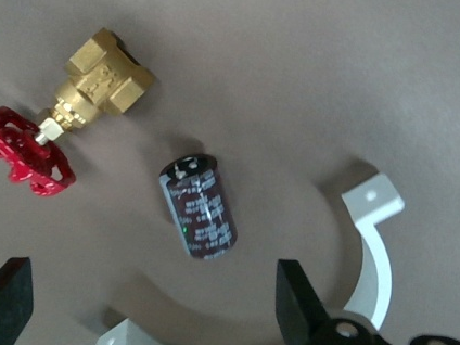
Query: Turning the camera which way, left or right, would fail to move the red handwheel toward the centre of the frame?
Result: right
Query: In a y-up frame laid over the photo, is the y component of the offset vector from the red handwheel toward the white curved bracket positive or negative?
Result: negative
Query: To crop this photo so the red handwheel is cut out but the dark electrolytic capacitor stays in, which side should be trimmed: right or left?
Result: left
Query: If you cut the photo in half but wanted to keep the white curved bracket, which half would you throw away, left or right?
Result: left
Query: Does a push to the right in the image carry the white curved bracket toward or away from the dark electrolytic capacitor?
Result: away from
